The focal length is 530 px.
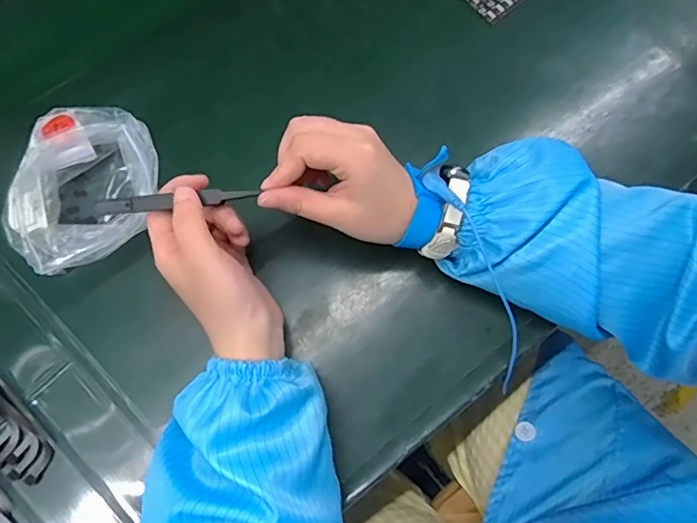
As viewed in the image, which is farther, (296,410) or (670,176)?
(670,176)

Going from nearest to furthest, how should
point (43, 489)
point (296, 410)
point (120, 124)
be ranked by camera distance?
1. point (296, 410)
2. point (43, 489)
3. point (120, 124)

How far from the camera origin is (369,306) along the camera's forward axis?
15.04 inches

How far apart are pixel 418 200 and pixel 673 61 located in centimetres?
27.1

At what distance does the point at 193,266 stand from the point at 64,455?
168mm

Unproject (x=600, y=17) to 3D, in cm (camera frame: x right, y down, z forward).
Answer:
(21.1, -20.5, 44.5)

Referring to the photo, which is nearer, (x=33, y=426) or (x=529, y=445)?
(x=33, y=426)

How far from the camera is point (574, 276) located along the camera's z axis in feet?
1.096

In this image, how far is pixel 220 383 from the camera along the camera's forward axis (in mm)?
307

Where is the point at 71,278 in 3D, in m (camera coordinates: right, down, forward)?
(-0.209, 0.013, 0.399)

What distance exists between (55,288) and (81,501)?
15.1 cm

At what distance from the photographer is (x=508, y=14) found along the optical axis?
44.5 centimetres

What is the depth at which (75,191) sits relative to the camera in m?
0.405

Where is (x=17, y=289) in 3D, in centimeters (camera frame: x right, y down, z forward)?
(-24.2, 2.0, 38.6)

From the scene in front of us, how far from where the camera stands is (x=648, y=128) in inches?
16.56

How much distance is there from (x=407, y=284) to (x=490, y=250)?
0.071 m

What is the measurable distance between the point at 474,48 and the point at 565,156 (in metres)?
0.147

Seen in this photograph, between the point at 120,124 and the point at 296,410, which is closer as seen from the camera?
the point at 296,410

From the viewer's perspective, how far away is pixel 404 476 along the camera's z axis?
909 mm

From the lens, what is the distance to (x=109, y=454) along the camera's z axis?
359mm

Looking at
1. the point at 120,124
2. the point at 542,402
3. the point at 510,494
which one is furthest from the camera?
the point at 542,402

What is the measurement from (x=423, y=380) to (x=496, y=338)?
6.0 cm

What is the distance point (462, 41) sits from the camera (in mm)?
440
